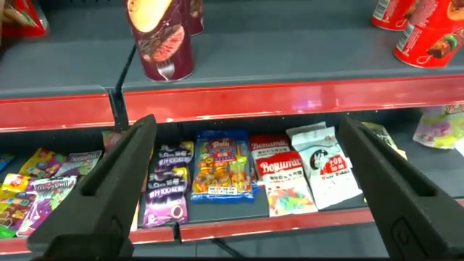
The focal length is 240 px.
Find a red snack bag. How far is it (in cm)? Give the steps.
Pixel: (291, 200)
Edges: (278, 153), (293, 213)
Apparent span = sqrt((293 - 278)^2 + (213 - 153)^2) = 62 px
Real span: about 16.5 cm
Distance from the camera = focal length * real span / apparent span = 240 * 16.5 / 62 = 63.9 cm
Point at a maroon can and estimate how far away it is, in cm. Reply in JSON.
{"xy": [158, 20], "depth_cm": 23.7}
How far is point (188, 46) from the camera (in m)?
0.274
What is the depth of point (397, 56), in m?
0.330
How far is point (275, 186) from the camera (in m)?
0.632
